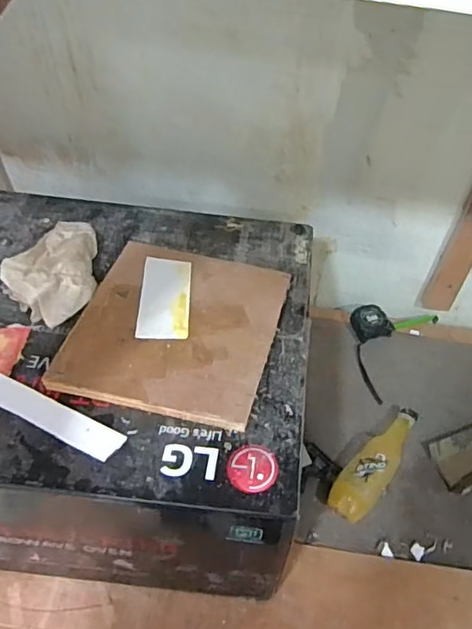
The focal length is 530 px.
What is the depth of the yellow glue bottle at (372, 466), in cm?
83.7
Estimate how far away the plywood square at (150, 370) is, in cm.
59.5
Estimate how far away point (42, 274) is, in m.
0.611
